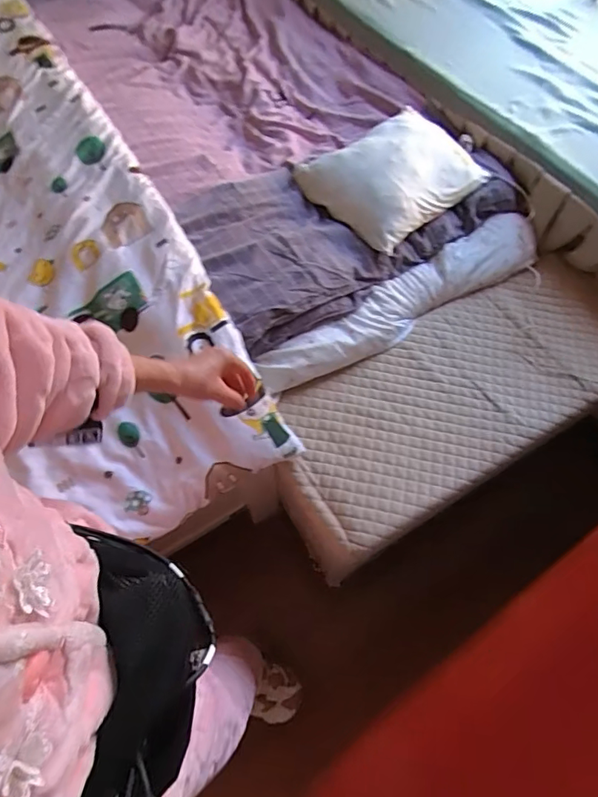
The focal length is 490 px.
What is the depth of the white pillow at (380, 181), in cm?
115.7
